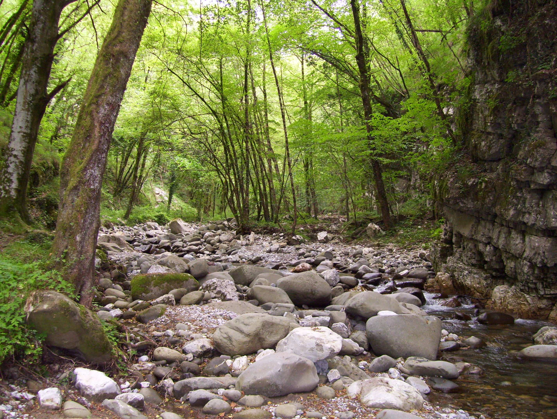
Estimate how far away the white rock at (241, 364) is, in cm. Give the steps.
Opposite edges: (231, 364), (248, 364)
Actual span ≈ 18.7 cm
Apparent span = 248 - 231 = 17 px
Focal length ≈ 340 px
Distance from the camera = focal length * actual span / apparent span = 340 * 18.7 / 17 = 374.0 cm
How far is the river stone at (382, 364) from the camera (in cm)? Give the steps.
Opposite edges: (369, 370), (393, 358)
Actual span ≈ 31.6 cm
Apparent span = sqrt((393 - 369)^2 + (370 - 358)^2) = 27 px
Distance from the camera = focal length * actual span / apparent span = 340 * 31.6 / 27 = 397.9 cm
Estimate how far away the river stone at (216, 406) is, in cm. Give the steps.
Opposite edges: (202, 408), (231, 408)
Actual span ≈ 25.0 cm
Apparent span = 231 - 202 = 29 px
Distance from the camera = focal length * actual span / apparent span = 340 * 25.0 / 29 = 293.1 cm
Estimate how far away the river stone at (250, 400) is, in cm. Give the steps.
Opposite edges: (237, 401), (265, 401)
Actual span ≈ 25.4 cm
Apparent span = 265 - 237 = 28 px
Distance from the camera = focal length * actual span / apparent span = 340 * 25.4 / 28 = 308.4 cm
